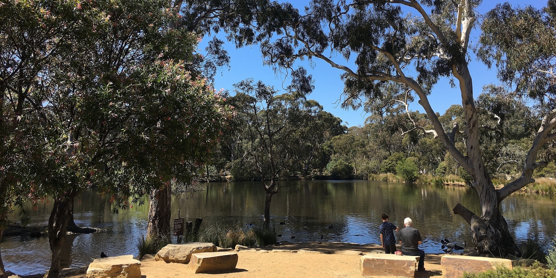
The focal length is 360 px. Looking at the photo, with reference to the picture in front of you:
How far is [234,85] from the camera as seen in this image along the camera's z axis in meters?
14.4

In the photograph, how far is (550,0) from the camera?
411 inches

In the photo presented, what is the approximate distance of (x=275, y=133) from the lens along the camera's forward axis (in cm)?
1503

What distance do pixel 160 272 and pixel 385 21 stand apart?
30.5 ft

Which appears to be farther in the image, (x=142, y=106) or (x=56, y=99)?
(x=56, y=99)

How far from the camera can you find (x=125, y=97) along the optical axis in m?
4.05

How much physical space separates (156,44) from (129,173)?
191 cm

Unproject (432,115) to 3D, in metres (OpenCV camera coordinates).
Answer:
(4.59, -0.71, 10.70)

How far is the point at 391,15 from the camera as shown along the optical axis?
36.1 ft

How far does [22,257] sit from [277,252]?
801 centimetres

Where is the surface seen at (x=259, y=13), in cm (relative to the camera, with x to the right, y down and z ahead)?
(-63, -427, 1219)

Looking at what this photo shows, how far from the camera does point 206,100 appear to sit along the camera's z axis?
14.4 feet

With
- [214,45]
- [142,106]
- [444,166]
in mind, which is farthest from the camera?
[444,166]

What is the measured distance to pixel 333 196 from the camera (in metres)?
29.4

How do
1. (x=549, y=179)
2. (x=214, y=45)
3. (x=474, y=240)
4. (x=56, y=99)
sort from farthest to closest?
(x=549, y=179) > (x=214, y=45) > (x=474, y=240) > (x=56, y=99)

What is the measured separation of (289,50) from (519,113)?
9.50 m

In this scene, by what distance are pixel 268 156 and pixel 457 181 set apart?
94.0ft

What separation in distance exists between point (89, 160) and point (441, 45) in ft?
33.4

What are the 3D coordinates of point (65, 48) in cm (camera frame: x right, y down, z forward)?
(-275, -117, 465)

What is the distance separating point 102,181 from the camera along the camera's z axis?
4.54m

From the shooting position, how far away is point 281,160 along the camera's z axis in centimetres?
1592

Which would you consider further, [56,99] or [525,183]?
[525,183]

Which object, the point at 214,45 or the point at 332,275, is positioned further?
the point at 214,45
